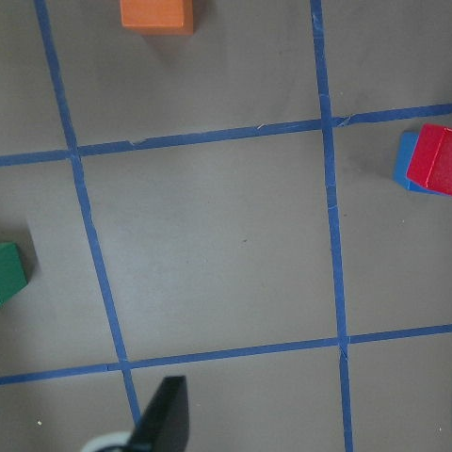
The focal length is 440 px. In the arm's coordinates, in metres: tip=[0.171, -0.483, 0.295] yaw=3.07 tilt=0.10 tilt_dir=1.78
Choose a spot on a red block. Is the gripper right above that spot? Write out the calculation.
Red block: pixel (451, 164)
Where the gripper would land: (289, 222)
Gap right in the picture ≈ 0.125 m
Gap up in the picture ≈ 0.064 m
Picture right, in the arm's axes = (cos(yaw), sin(yaw)) = (cos(3.07), sin(3.07)) = (-0.997, 0.072)
Picture up, in the arm's axes = (-sin(yaw), cos(yaw)) = (-0.072, -0.997)
Move = gap right * picture right + gap up * picture up = 0.125 * (-0.997, 0.072) + 0.064 * (-0.072, -0.997) = (-0.129, -0.055) m
Target = tip + move = (0.171, -0.483) + (-0.129, -0.055) = (0.042, -0.538) m
Length of the move = sqrt((-0.129)^2 + (-0.055)^2) = 0.140 m
Lined up (within 0.02 m)? 0.140 >= 0.02, so no
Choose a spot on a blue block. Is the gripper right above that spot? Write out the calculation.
Blue block: pixel (410, 137)
Where the gripper would land: (289, 222)
Gap right in the picture ≈ 0.112 m
Gap up in the picture ≈ 0.084 m
Picture right, in the arm's axes = (cos(yaw), sin(yaw)) = (cos(3.07), sin(3.07)) = (-0.997, 0.072)
Picture up, in the arm's axes = (-sin(yaw), cos(yaw)) = (-0.072, -0.997)
Move = gap right * picture right + gap up * picture up = 0.112 * (-0.997, 0.072) + 0.084 * (-0.072, -0.997) = (-0.118, -0.076) m
Target = tip + move = (0.171, -0.483) + (-0.118, -0.076) = (0.053, -0.559) m
Length of the move = sqrt((-0.118)^2 + (-0.076)^2) = 0.140 m
Lined up (within 0.02 m)? 0.140 >= 0.02, so no
